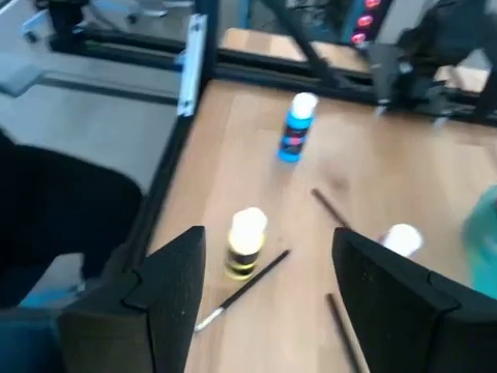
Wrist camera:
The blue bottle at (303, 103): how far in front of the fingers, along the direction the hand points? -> 13.1 inches along the approach axis.
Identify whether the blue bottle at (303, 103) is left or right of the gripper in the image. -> Confirmed: right.
